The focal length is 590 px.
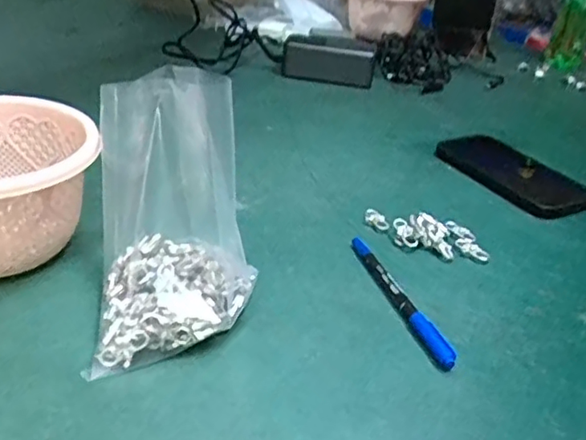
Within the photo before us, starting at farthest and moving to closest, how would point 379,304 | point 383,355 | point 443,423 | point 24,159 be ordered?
point 24,159 → point 379,304 → point 383,355 → point 443,423

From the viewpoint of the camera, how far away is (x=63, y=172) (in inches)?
14.80

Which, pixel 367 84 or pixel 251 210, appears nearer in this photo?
pixel 251 210

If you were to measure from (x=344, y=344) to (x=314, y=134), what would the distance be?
339 mm

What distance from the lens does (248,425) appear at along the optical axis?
0.319 meters

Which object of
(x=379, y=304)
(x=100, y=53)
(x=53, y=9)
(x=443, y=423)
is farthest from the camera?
(x=53, y=9)

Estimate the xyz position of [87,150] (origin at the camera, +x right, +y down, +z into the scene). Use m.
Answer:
(-0.136, -0.046, 0.392)

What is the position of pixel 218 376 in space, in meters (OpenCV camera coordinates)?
(-0.043, 0.092, 0.345)

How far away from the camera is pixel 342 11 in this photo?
1.041m

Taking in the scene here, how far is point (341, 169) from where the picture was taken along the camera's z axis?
0.600 metres

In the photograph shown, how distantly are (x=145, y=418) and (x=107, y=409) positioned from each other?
2.2cm

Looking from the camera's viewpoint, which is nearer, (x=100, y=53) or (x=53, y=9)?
(x=100, y=53)

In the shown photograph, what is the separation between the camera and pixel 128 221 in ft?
1.300

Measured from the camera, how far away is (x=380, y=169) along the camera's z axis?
60.0cm

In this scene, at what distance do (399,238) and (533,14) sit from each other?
136.8 cm

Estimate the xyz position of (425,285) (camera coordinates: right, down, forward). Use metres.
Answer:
(0.098, 0.048, 0.435)

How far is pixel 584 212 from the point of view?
565 millimetres

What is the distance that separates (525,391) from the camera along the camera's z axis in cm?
35.8

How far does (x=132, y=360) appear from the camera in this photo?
1.139ft

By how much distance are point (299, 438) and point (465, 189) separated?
34.6cm

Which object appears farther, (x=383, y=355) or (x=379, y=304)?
(x=379, y=304)

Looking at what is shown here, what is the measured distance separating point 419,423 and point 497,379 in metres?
0.066

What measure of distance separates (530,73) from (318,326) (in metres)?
0.693
